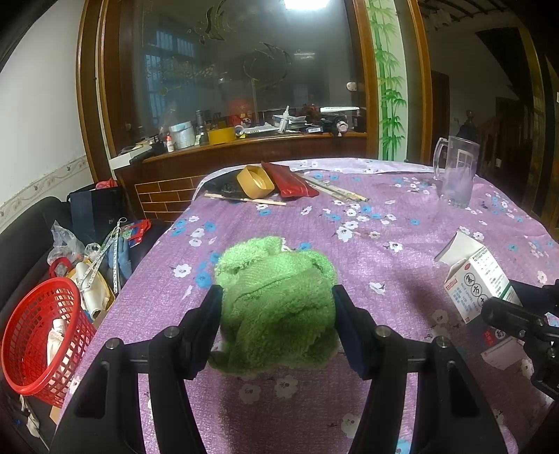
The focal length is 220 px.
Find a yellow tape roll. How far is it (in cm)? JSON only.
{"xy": [255, 181], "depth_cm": 43.1}
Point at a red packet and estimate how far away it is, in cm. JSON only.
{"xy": [290, 179], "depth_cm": 45.3}
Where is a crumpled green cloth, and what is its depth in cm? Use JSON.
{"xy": [276, 307], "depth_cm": 8.5}
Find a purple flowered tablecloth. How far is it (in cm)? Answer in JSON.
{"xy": [367, 251], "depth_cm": 25.6}
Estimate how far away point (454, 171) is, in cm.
34.2
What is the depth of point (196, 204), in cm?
43.7
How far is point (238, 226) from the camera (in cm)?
34.7
